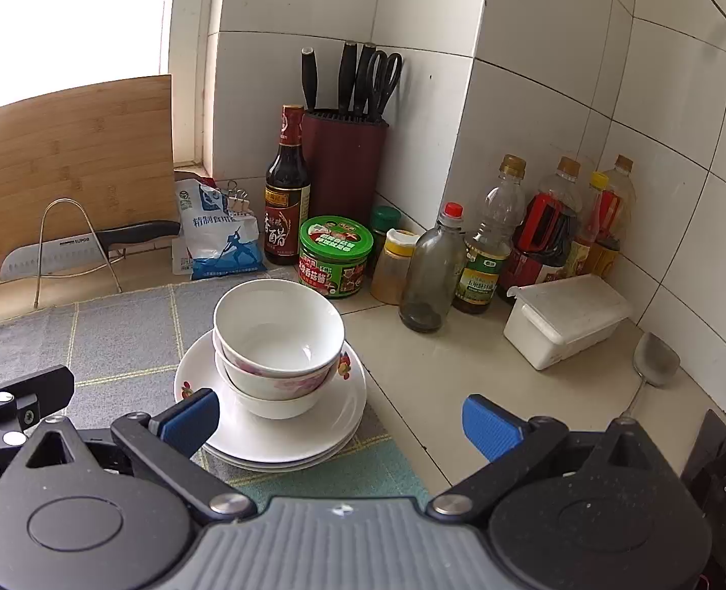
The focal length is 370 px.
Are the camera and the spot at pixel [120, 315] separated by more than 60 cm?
No
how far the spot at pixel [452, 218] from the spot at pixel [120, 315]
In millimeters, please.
431 mm or so.
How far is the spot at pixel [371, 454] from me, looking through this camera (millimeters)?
Estimated at 332 mm.
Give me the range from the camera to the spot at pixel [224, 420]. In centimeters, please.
Looks like 31.6 cm.
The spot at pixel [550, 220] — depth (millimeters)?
About 507 mm from the camera.
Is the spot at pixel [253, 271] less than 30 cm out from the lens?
No
